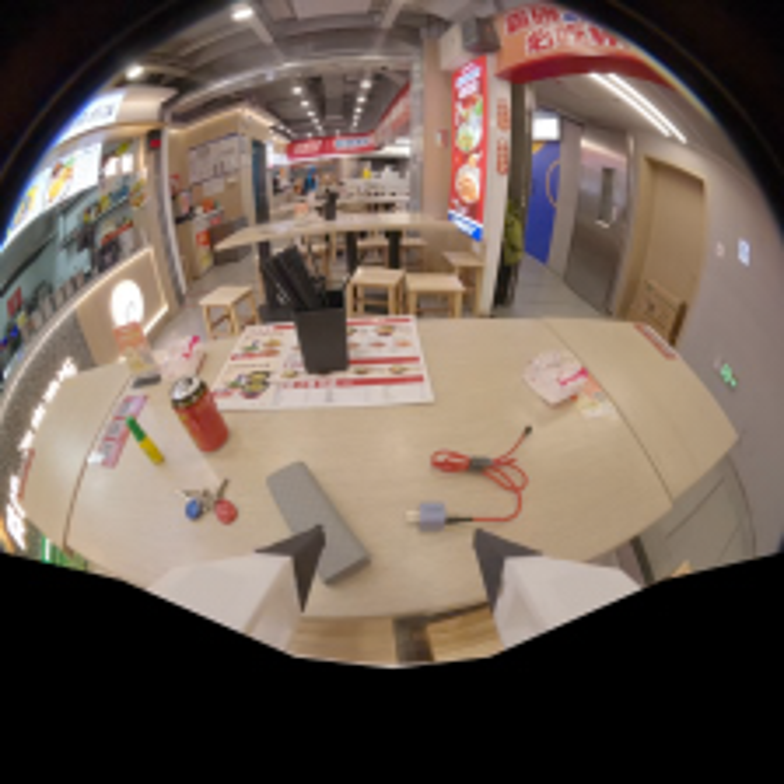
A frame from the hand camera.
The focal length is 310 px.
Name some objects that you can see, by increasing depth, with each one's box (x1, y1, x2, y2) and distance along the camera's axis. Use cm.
bunch of keys: [182, 480, 238, 525]; 33.4 cm
gray rectangular case: [266, 462, 371, 584]; 34.6 cm
red soda can: [172, 378, 228, 452]; 35.9 cm
yellow green tube: [126, 416, 164, 466]; 36.5 cm
red cable: [430, 427, 528, 522]; 39.7 cm
wooden stool: [424, 609, 504, 662]; 41.3 cm
wooden stool: [287, 616, 399, 668]; 44.3 cm
black utensil holder: [294, 308, 350, 374]; 51.5 cm
paper menu placemat: [214, 315, 434, 410]; 56.8 cm
wooden stool: [200, 287, 259, 340]; 161.7 cm
wooden stool: [406, 273, 466, 318]; 170.6 cm
wooden stool: [346, 266, 406, 315]; 170.8 cm
wooden stool: [444, 252, 483, 315]; 207.7 cm

